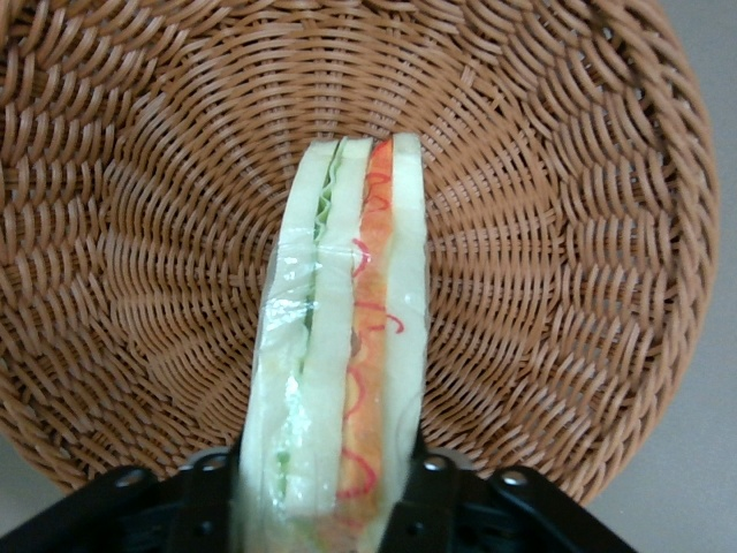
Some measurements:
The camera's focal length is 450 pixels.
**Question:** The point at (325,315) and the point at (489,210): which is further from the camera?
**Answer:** Checking the point at (325,315) against the point at (489,210), the farther from the camera turns out to be the point at (489,210).

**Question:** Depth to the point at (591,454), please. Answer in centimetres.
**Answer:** Measured from the camera, the point at (591,454) is 18.7 cm away.

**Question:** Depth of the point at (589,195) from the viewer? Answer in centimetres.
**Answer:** Measured from the camera, the point at (589,195) is 18.6 cm away.

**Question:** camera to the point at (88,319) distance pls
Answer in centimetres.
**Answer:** Looking through the camera, the point at (88,319) is about 21.1 cm away.

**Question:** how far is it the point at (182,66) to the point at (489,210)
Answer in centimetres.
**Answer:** The point at (182,66) and the point at (489,210) are 14.7 cm apart.

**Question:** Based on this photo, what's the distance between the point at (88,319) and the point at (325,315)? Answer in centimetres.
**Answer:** distance from the point at (88,319) to the point at (325,315) is roughly 14.4 cm

